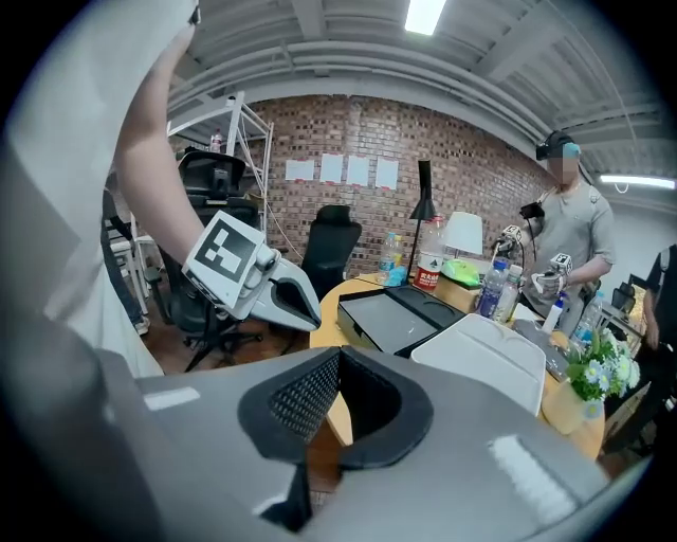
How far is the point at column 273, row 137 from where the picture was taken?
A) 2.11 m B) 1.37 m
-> B) 1.37 m
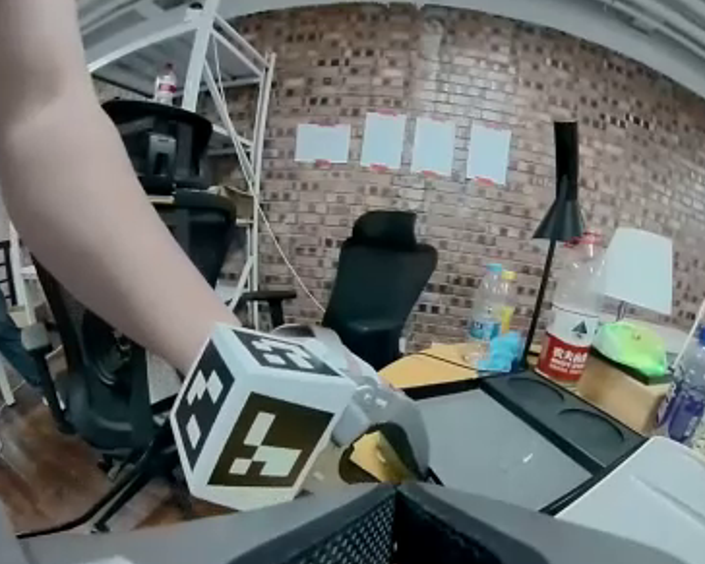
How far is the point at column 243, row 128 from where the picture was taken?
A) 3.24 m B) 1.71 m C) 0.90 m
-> B) 1.71 m
